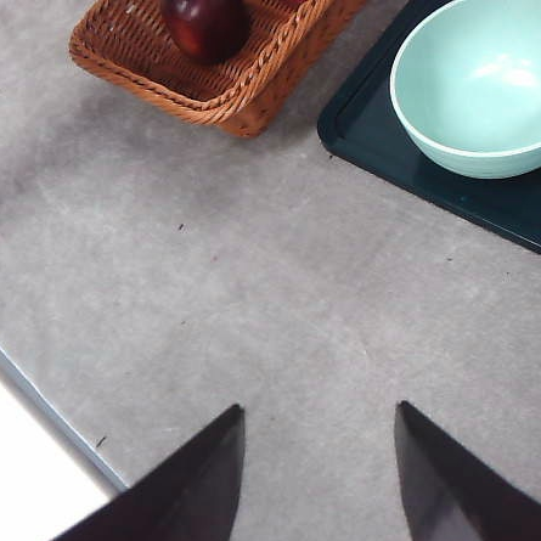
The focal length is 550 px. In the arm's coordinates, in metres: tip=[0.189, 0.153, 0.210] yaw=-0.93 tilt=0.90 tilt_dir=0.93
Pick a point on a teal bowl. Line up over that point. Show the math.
Teal bowl: at (500, 82)
Going straight down, the gripper lands at: (439, 511)
Gap right in the image ≈ 0.065 m
Gap up in the image ≈ 0.255 m
Image right, in the arm's axes = (cos(yaw), sin(yaw)) = (cos(-0.93), sin(-0.93)) = (0.598, -0.802)
Image up, in the arm's axes = (-sin(yaw), cos(yaw)) = (0.802, 0.598)
Move = gap right · image right + gap up · image up = 0.065 · (0.598, -0.802) + 0.255 · (0.802, 0.598) = (0.243, 0.100) m
Target = tip + move = (0.189, 0.153) + (0.243, 0.100) = (0.432, 0.253) m
Distance to move = √(0.243² + 0.100²) = 0.263 m
Already lined up (within 0.02 m)? 0.263 ≥ 0.02, so no
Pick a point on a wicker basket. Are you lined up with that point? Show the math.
Wicker basket: at (122, 43)
Going straight down, the gripper lands at: (439, 511)
Gap right in the image ≈ -0.221 m
Gap up in the image ≈ 0.362 m
Image right, in the arm's axes = (cos(yaw), sin(yaw)) = (cos(-0.93), sin(-0.93)) = (0.598, -0.802)
Image up, in the arm's axes = (-sin(yaw), cos(yaw)) = (0.802, 0.598)
Move = gap right · image right + gap up · image up = -0.221 · (0.598, -0.802) + 0.362 · (0.802, 0.598) = (0.158, 0.394) m
Target = tip + move = (0.189, 0.153) + (0.158, 0.394) = (0.347, 0.547) m
Distance to move = √(0.158² + 0.394²) = 0.424 m
Lined up (within 0.02 m)? 0.424 ≥ 0.02, so no
